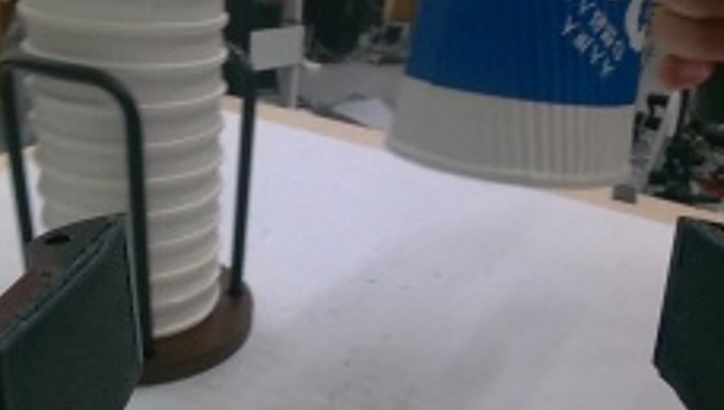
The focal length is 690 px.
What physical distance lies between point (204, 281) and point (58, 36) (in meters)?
0.119

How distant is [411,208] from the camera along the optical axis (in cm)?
50.2

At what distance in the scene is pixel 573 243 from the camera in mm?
475

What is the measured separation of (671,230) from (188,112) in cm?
39.4

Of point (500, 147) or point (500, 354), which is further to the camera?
point (500, 354)

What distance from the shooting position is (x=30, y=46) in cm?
25.6

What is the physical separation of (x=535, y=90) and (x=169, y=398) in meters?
0.188

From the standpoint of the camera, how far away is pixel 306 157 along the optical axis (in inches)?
22.84

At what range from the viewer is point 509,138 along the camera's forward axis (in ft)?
0.638

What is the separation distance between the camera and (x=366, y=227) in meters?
0.461

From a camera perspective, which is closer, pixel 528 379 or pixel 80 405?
pixel 80 405

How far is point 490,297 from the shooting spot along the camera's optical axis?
1.280 feet

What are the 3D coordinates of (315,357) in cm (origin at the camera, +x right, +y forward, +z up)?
(-2.1, 31.6, -7.1)

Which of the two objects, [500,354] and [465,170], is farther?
[500,354]

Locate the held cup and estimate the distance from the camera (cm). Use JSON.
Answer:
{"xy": [528, 23], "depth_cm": 18.8}

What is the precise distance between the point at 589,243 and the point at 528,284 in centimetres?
9.2

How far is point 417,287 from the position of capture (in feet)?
1.282

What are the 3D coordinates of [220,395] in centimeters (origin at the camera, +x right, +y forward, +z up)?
(-5.9, 28.2, -8.0)
